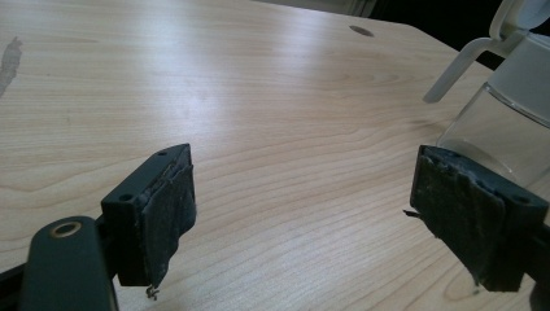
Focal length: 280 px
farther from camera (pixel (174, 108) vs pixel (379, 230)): pixel (174, 108)
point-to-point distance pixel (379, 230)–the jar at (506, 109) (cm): 13.3
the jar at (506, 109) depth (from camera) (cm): 19.8
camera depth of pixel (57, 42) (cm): 21.7
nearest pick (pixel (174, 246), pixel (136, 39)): pixel (174, 246)
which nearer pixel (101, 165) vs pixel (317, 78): pixel (101, 165)
